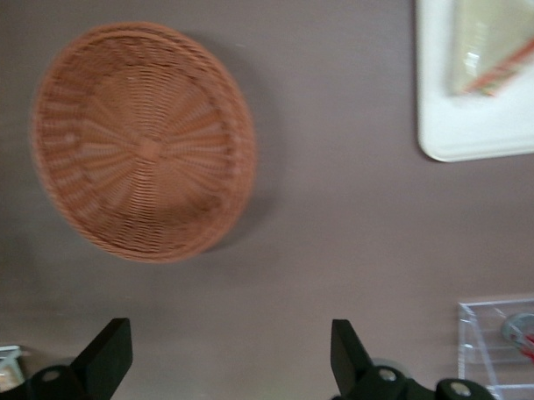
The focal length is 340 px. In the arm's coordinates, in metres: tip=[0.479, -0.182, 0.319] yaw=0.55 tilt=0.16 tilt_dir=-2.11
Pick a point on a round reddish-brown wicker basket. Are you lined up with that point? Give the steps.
Round reddish-brown wicker basket: pixel (145, 140)
Where the gripper would land: (281, 198)
Gap right in the image ≈ -0.185 m
Gap up in the image ≈ 0.079 m
Image right, in the arm's axes = (cos(yaw), sin(yaw)) = (cos(0.55), sin(0.55)) = (0.853, 0.523)
Image up, in the arm's axes = (-sin(yaw), cos(yaw)) = (-0.523, 0.853)
Move = gap right × image right + gap up × image up = -0.185 × (0.853, 0.523) + 0.079 × (-0.523, 0.853) = (-0.199, -0.029) m
Goal = tip + move = (0.479, -0.182) + (-0.199, -0.029) = (0.280, -0.211) m
Distance to move = √((-0.199)² + (-0.029)²) = 0.201 m
Lined up (within 0.02 m)? 0.201 ≥ 0.02, so no
